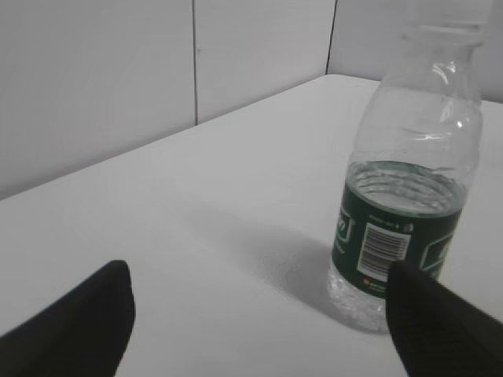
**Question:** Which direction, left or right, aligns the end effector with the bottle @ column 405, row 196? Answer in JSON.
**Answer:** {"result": "right"}

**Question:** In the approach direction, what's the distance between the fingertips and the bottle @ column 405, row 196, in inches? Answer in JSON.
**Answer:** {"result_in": 3.3}

